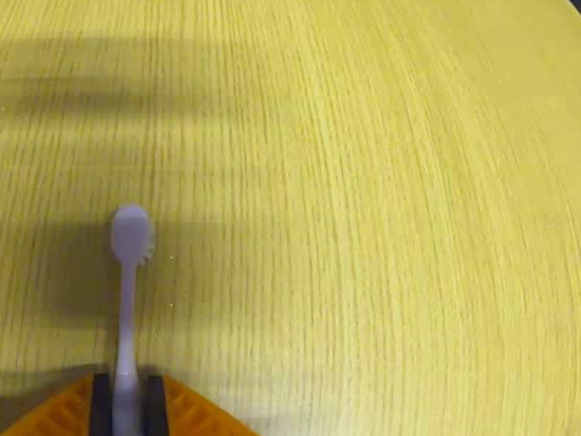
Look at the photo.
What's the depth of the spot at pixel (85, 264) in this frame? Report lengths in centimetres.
Roughly 14.5 centimetres

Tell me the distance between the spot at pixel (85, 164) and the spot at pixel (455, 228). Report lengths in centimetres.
Roughly 16.5 centimetres

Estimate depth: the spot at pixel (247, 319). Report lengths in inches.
Roughly 6.2 inches

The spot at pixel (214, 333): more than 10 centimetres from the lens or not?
Yep

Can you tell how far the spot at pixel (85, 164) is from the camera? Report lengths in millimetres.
Roughly 159 millimetres

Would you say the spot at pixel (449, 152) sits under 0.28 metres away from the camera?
Yep

